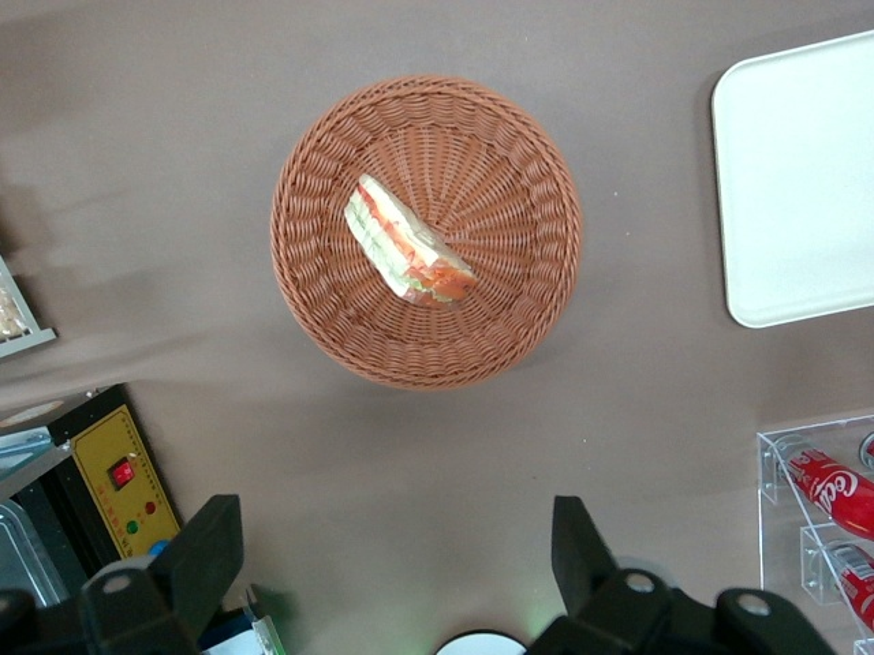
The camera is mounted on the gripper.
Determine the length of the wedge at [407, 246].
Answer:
14.4 cm
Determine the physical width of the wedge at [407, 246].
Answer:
5.8 cm
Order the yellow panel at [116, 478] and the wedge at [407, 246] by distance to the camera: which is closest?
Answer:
the wedge
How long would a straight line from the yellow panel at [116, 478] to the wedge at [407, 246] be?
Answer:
40.3 cm
